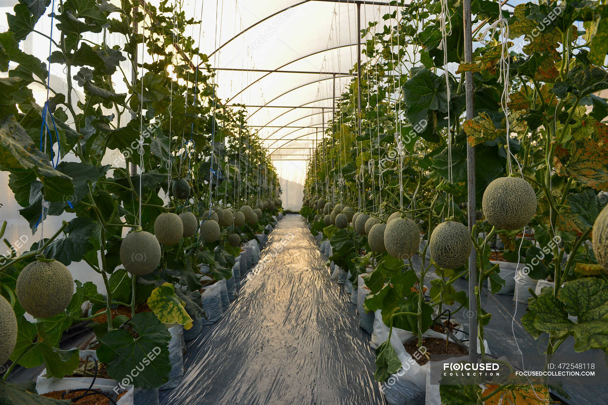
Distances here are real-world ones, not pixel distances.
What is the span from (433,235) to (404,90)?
71cm

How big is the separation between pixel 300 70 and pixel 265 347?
8330 mm

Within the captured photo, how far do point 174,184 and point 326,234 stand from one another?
11.6 feet

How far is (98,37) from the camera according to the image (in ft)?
12.3

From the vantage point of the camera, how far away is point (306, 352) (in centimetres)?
310

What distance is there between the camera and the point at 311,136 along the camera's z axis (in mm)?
20047

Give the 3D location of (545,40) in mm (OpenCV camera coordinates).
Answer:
(1013, -678, 1408)

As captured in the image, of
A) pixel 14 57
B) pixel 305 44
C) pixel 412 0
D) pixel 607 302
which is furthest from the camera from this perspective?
pixel 305 44

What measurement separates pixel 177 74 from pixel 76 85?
123cm

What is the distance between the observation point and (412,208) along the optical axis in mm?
2711

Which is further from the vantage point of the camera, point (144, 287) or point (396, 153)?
point (396, 153)

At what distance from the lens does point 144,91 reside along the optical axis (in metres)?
2.58

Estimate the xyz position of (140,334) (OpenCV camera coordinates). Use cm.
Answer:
(-101, 82, 207)

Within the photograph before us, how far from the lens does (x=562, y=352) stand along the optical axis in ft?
9.86

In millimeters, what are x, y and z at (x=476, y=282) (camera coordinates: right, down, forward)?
(799, 369, 1555)

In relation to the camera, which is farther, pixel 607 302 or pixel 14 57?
pixel 14 57

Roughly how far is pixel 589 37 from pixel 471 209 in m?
0.90

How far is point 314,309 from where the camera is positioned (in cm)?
421

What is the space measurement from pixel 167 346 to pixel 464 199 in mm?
2158

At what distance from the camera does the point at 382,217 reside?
3.11m

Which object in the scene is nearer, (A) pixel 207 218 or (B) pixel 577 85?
(B) pixel 577 85

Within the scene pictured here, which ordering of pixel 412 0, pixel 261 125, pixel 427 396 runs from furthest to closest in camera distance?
pixel 261 125 → pixel 412 0 → pixel 427 396

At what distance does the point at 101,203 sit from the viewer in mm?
2242
